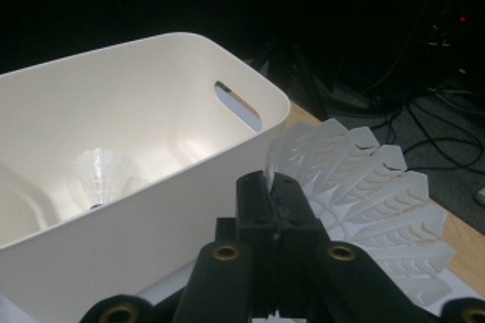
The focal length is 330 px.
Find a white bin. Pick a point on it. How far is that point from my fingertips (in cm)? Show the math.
Where the fingertips would meet: at (257, 201), depth ~ 11.2 cm
White bin: at (125, 98), depth ~ 36.7 cm
Forward = object depth - fingertip depth = 36.7 - 11.2 = 25.5 cm
Right of the fingertips ~ -12.5 cm
Down from the fingertips ~ -10.0 cm
Distance = sqrt(forward**2 + right**2 + down**2) = sqrt(25.5**2 + (-12.5)**2 + (-10.0)**2) = 30.1 cm
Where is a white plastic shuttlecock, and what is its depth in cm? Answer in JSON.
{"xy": [104, 168], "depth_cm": 34.7}
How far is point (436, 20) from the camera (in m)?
1.584
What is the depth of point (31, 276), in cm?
20.2
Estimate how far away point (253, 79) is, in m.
0.308
